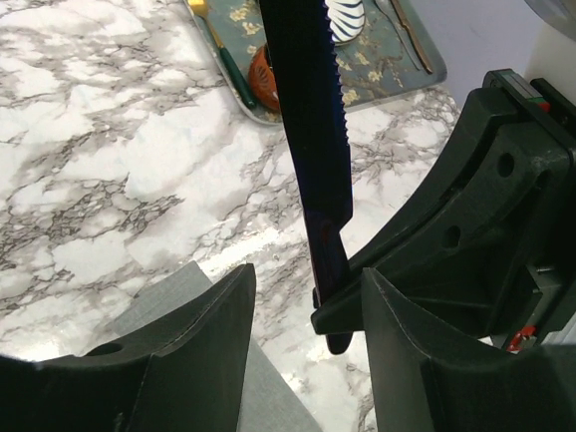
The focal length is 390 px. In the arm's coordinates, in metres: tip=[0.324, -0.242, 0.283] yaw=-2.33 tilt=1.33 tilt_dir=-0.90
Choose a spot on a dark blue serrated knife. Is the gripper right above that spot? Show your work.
Dark blue serrated knife: pixel (293, 8)
Going straight down, the gripper lands at: (170, 348)
Gap right in the picture ≈ -0.039 m, after correcting for the viewing angle (in raw pixels, the point is right of the landing spot)
Gap up in the picture ≈ 0.048 m
Picture right, in the arm's axes = (cos(yaw), sin(yaw)) = (cos(-2.33), sin(-2.33)) = (-0.688, -0.725)
Picture up, in the arm's axes = (-sin(yaw), cos(yaw)) = (0.725, -0.688)
Move = gap right * picture right + gap up * picture up = -0.039 * (-0.688, -0.725) + 0.048 * (0.725, -0.688) = (0.062, -0.005) m
Goal = tip + move = (0.324, -0.242) + (0.062, -0.005) = (0.386, -0.247) m
Length of the move = sqrt(0.062^2 + (-0.005)^2) = 0.062 m
Lined up (within 0.02 m)? 0.062 >= 0.02, so no
